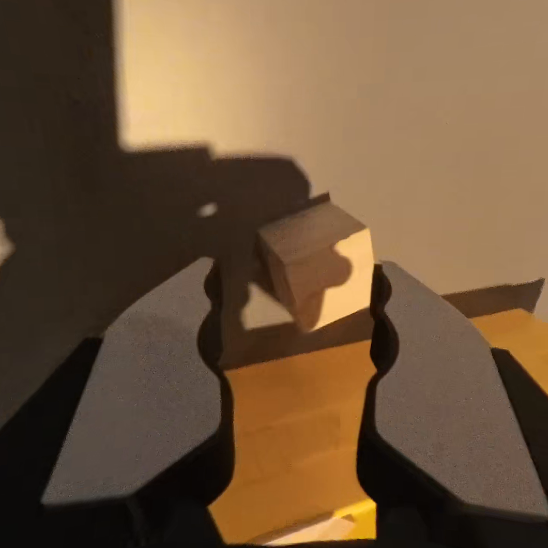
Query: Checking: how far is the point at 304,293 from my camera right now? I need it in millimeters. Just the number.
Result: 173
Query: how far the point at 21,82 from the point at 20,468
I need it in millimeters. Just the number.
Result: 131
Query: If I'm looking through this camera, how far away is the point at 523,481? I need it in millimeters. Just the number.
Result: 60
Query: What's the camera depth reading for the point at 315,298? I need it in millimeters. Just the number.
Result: 176
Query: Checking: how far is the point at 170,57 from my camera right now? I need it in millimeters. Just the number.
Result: 156
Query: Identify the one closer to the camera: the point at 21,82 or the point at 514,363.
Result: point at 514,363
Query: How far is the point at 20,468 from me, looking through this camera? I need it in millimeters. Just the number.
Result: 66
